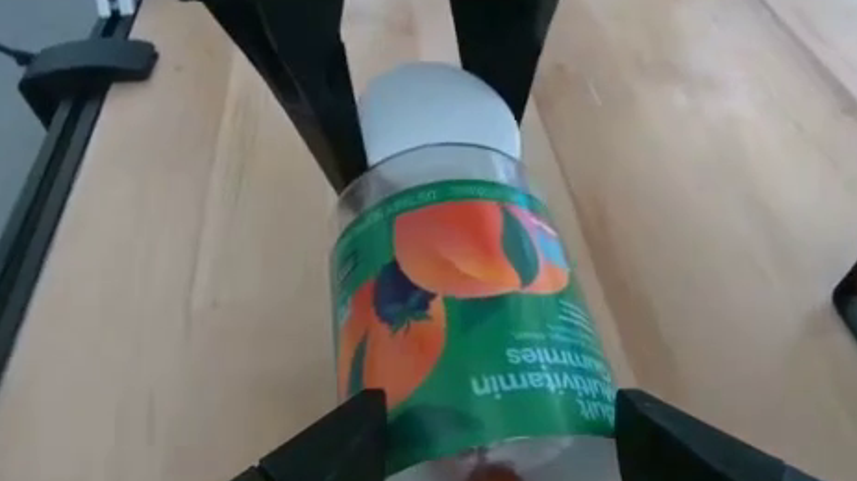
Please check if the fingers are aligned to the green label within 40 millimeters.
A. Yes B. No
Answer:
A. Yes
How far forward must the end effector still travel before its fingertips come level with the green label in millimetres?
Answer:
6 millimeters.
